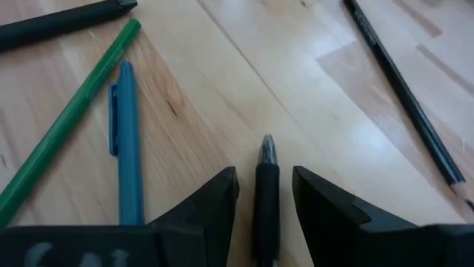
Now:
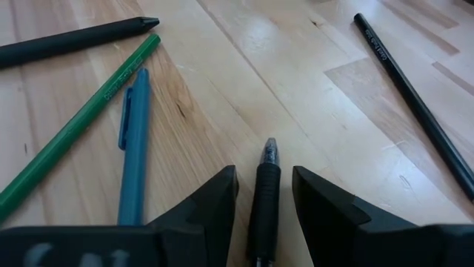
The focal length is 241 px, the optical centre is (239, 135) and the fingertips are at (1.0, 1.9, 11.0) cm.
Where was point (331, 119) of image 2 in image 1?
[323, 109]
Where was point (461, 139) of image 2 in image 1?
[442, 125]
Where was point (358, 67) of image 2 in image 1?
[347, 53]
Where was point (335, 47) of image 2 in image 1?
[325, 31]
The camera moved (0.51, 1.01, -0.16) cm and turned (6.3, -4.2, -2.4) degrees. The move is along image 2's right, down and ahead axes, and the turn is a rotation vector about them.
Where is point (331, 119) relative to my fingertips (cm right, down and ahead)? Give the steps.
In image 1: (323, 109)
Lens distortion: small
Corrected for the turn = (323, 109) rotated by (-6.3, 4.2, 2.4) degrees = (343, 139)
Shift in y = 139 − 119 = 20 px
Pixels from centre = 139 − 135 = 4 px
Depth = (focal length × move down − pixels from centre × move ahead) / shift = (241 × 1.01 − 4 × (-0.16)) / 20 = (243.41 − (-0.64)) / 20 = 244.05 / 20 = 12.2 cm
Right of the camera = (x − centre x) × depth / focal length = (331 − 239) × 12.2 / 241 = 4.7 cm
Down from the camera = (y − centre y) × depth / focal length = (119 − 135) × 12.2 / 241 = -0.8 cm
From the fingertips = (right, down, depth) − fingertips = (4.7, -0.8, 12.2) − (1.0, 1.9, 11.0) = (3.7, -2.7, 1.2) cm
Would the fingertips close on that exact spot? no
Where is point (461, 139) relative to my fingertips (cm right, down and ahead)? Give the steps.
In image 1: (442, 125)
Lens distortion: small
Corrected for the turn = (442, 125) rotated by (-6.3, 4.2, 2.4) degrees = (475, 161)
Shift in y = 161 − 139 = 22 px
Pixels from centre = 161 − 135 = 26 px
Depth = (focal length × move down − pixels from centre × move ahead) / shift = (241 × 1.01 − 26 × (-0.16)) / 22 = (243.41 − (-4.16)) / 22 = 247.57 / 22 = 11.3 cm
Right of the camera ≈ 10.6 cm
Down from the camera ≈ 0.2 cm
From the fingertips = (right, down, depth) − fingertips = (10.6, 0.2, 11.3) − (1.0, 1.9, 11.0) = (9.6, -1.7, 0.3) cm
Would the fingertips close on that exact spot? no
